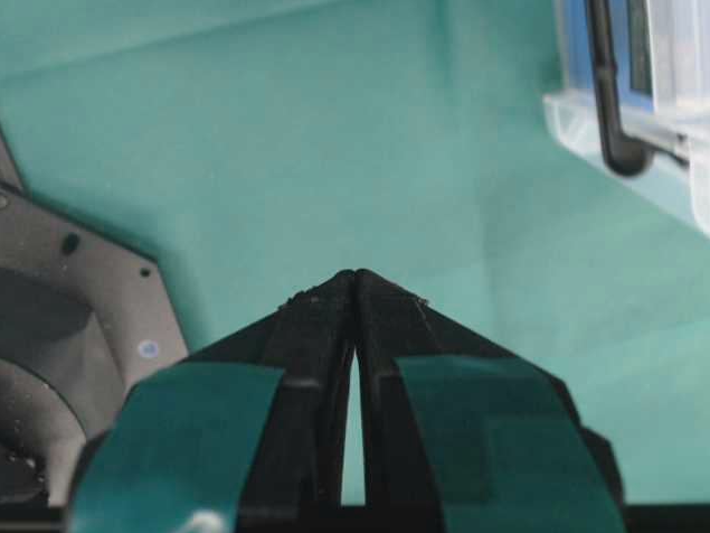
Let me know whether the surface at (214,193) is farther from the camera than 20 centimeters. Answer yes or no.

yes

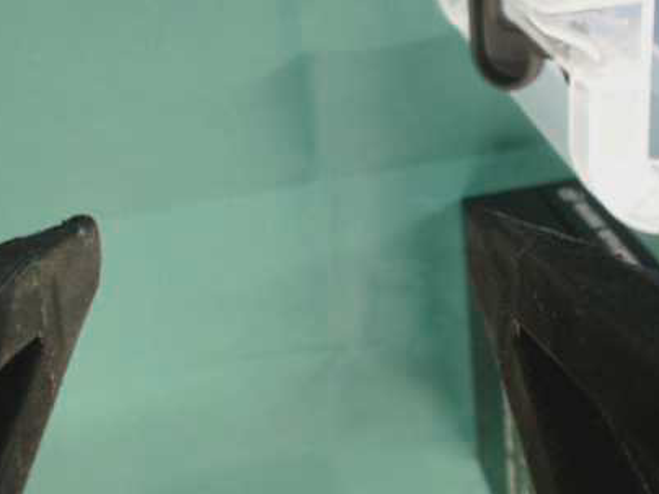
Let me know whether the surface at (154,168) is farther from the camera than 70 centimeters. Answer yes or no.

no

